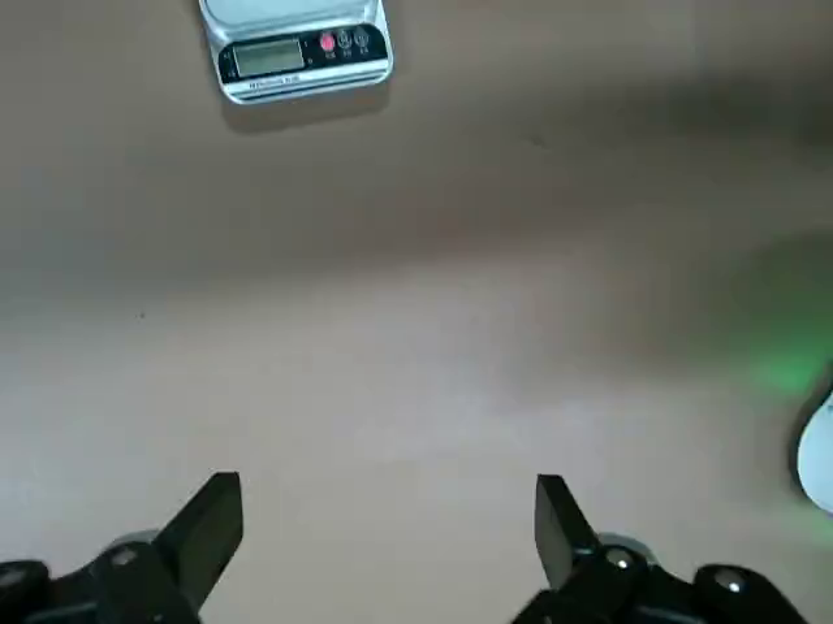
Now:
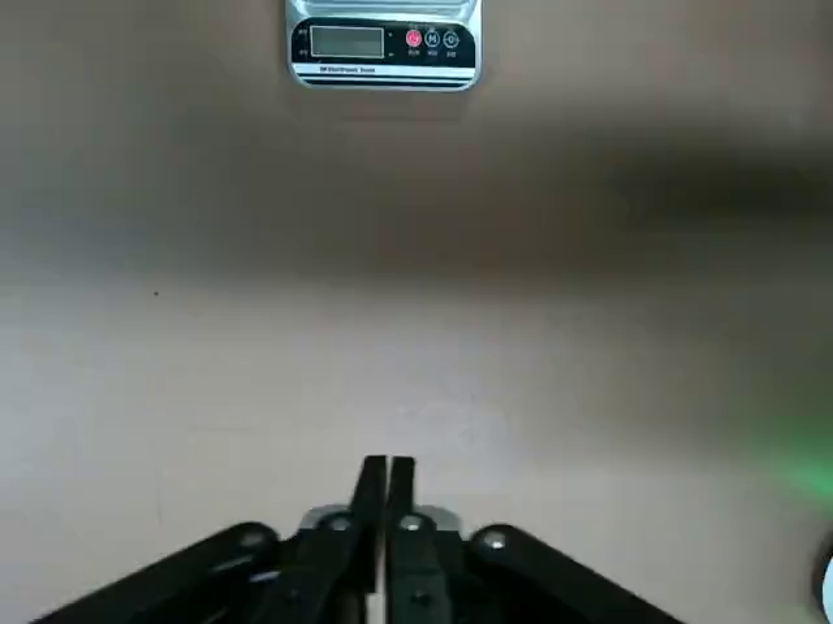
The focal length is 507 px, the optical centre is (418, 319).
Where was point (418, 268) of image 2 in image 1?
[373, 248]
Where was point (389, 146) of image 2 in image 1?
[326, 143]
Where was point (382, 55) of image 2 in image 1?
[302, 63]
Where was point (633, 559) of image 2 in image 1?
[622, 477]
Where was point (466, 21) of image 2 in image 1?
[372, 19]
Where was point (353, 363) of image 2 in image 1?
[332, 345]
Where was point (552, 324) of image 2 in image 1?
[505, 276]
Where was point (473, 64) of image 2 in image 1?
[385, 56]
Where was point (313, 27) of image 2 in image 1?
[235, 50]
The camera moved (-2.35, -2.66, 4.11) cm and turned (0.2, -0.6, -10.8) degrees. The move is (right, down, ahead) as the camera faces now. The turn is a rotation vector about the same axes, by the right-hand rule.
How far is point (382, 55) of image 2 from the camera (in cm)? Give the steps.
Same point in image 1: (302, 63)
Lens distortion: small
Corrected for the turn = (302, 63) rotated by (-0.2, 0.6, 10.8) degrees = (357, 49)
Shift in x = 357 - 382 = -25 px
Pixels from centre = 357 - 418 = -61 px
Depth = (focal length × move right - pixels from centre × move ahead) / shift = (507 × (-2.35) - (-61) × 4.11) / (-25) = (-1191.45 - (-250.71)) / (-25) = -940.74 / (-25) = 37.6 cm
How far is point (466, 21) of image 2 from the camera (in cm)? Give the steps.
Same point in image 1: (372, 19)
Lens distortion: small
Corrected for the turn = (372, 19) rotated by (-0.2, 0.6, 10.8) degrees = (434, 19)
Shift in x = 434 - 466 = -32 px
Pixels from centre = 434 - 418 = 16 px
Depth = (focal length × move right - pixels from centre × move ahead) / shift = (507 × (-2.35) - 16 × 4.11) / (-32) = (-1191.45 - 65.76) / (-32) = -1257.21 / (-32) = 39.3 cm
